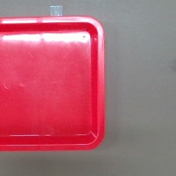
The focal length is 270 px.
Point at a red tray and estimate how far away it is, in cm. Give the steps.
Position in the image: (20, 84)
Endpoints: (19, 17), (20, 150)
Size in pixels = √((20 − 19)² + (150 − 17)²) = 133 px
True size ≈ 26.1 cm
Depth = focal length × true size ÷ size in pixels = 270 × 26.1 ÷ 133 = 53.0 cm
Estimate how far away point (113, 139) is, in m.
0.563
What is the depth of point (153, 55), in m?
0.545
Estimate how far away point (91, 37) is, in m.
0.538
